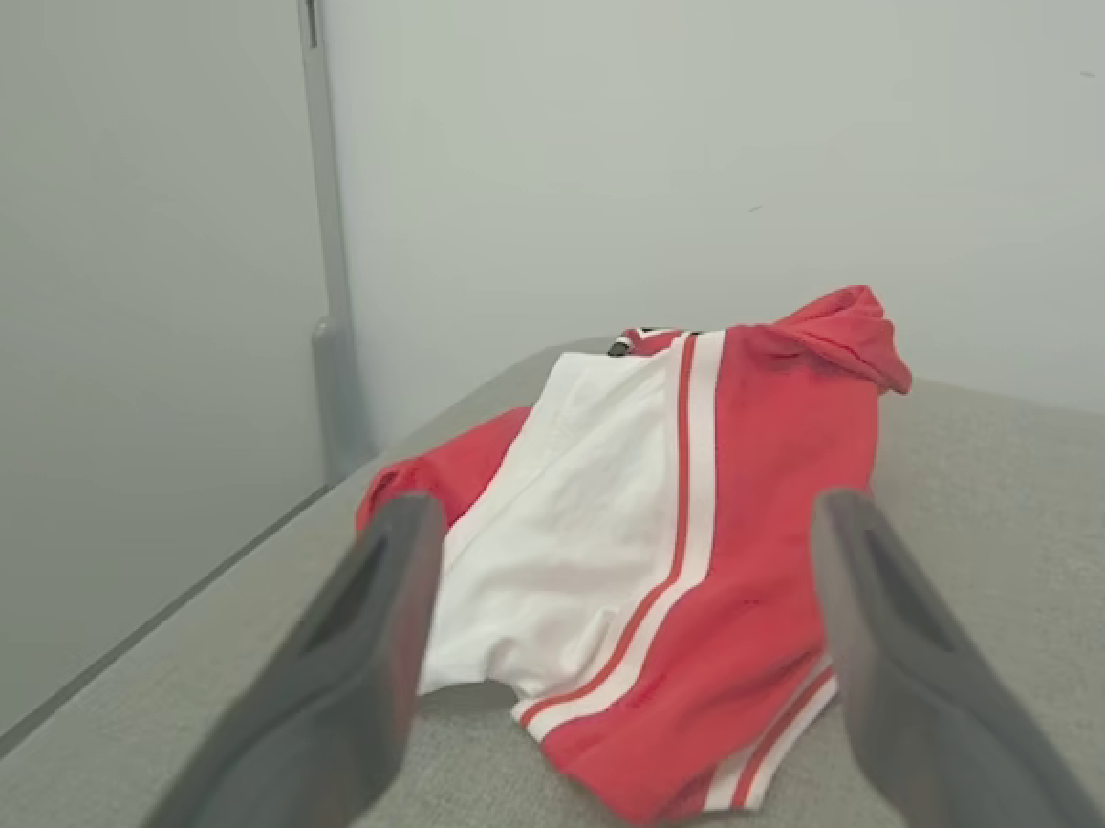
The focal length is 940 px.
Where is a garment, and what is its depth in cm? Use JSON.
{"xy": [668, 544], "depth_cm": 31.0}
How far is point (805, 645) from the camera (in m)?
0.28
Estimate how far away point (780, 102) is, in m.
0.68
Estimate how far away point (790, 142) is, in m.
0.69
